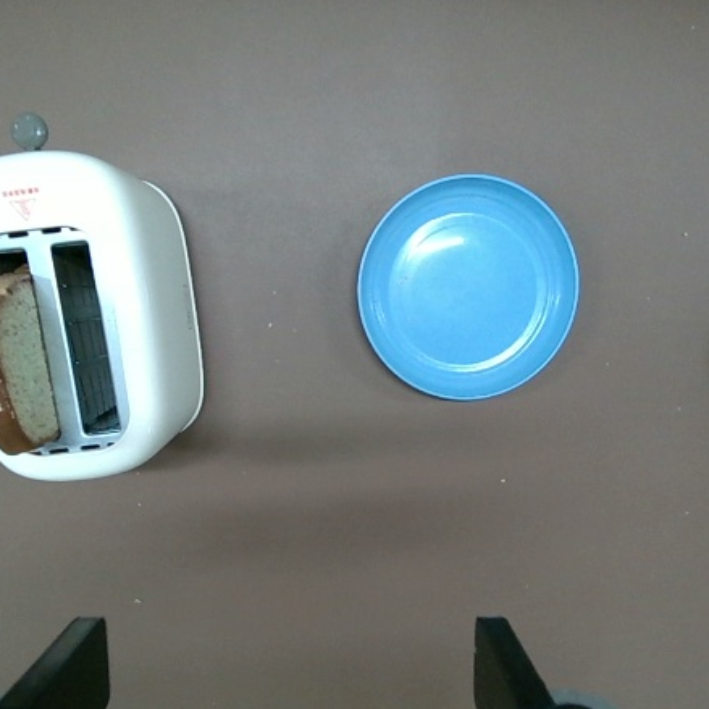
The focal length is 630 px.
1. Imagine someone sliding the blue plate seen at (469,270) over to the toaster. Right or left, in the image?
A) left
B) right
A)
2. Based on the photo, is the blue plate seen at (469,270) too wide to grip with fingers that open to 4 in?
A) Yes
B) No
A)
